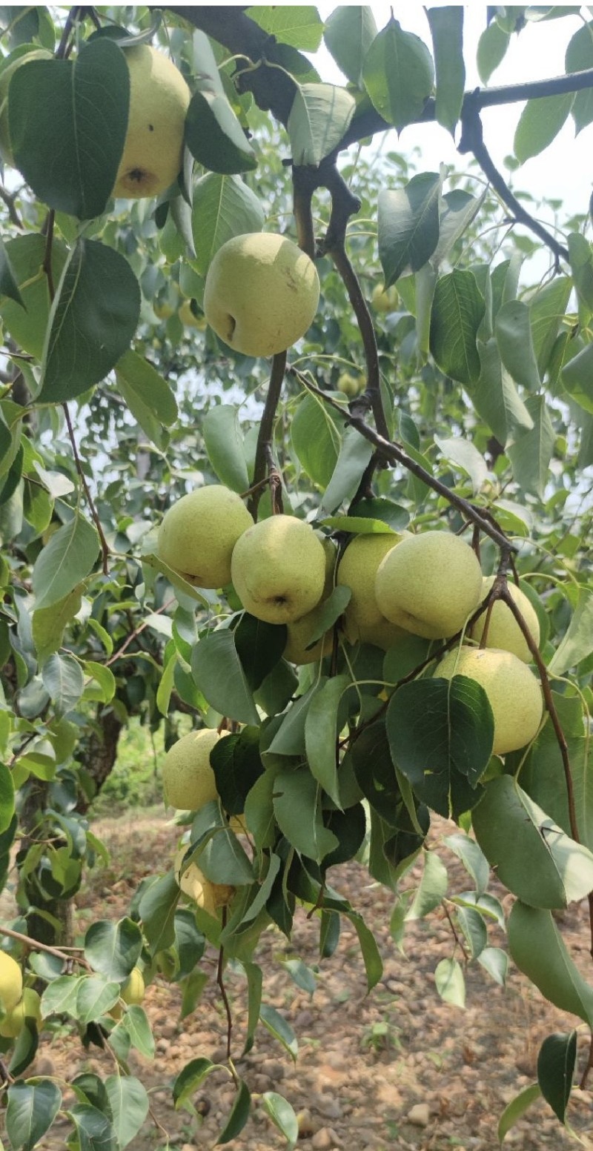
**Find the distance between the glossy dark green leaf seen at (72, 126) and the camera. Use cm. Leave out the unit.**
51.9

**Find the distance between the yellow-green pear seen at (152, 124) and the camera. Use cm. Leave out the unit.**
59.5

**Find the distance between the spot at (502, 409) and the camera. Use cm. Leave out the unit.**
78.1

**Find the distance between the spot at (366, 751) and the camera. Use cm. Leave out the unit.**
67.3

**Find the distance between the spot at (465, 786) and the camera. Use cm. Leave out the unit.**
61.7

